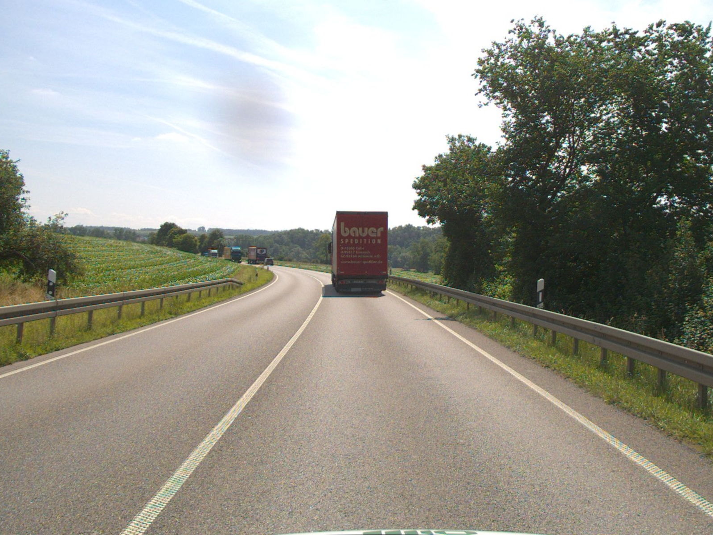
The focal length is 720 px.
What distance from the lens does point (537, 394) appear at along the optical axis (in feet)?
28.2

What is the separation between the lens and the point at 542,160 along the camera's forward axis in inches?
900

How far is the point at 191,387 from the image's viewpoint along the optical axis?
901 cm

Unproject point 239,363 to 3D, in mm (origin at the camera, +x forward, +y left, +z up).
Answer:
(11241, 1820, -1420)

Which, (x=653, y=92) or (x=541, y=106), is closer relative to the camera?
(x=653, y=92)

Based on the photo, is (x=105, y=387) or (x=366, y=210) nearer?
(x=105, y=387)

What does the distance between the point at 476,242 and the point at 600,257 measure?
37.3ft

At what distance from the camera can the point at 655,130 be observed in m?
21.5

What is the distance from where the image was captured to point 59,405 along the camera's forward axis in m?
7.99

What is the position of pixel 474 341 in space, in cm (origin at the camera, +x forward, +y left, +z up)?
(1469, -242, -144)

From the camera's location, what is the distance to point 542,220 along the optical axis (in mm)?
21827

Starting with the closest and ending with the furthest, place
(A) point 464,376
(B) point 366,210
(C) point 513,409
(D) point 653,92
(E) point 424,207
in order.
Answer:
(C) point 513,409 < (A) point 464,376 < (D) point 653,92 < (B) point 366,210 < (E) point 424,207

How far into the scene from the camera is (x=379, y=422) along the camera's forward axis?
22.9 ft

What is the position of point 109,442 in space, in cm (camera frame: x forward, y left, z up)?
(630, 213, -144)

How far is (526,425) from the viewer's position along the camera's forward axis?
694cm

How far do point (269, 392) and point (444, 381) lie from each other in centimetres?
229

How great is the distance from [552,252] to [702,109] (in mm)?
5999

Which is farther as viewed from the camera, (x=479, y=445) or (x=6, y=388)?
(x=6, y=388)

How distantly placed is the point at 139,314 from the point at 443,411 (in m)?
14.3

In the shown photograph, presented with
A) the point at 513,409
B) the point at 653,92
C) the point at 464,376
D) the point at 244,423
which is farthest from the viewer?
the point at 653,92

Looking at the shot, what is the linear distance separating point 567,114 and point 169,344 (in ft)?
48.3

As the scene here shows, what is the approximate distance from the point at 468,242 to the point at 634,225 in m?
14.7

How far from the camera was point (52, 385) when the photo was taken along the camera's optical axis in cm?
913
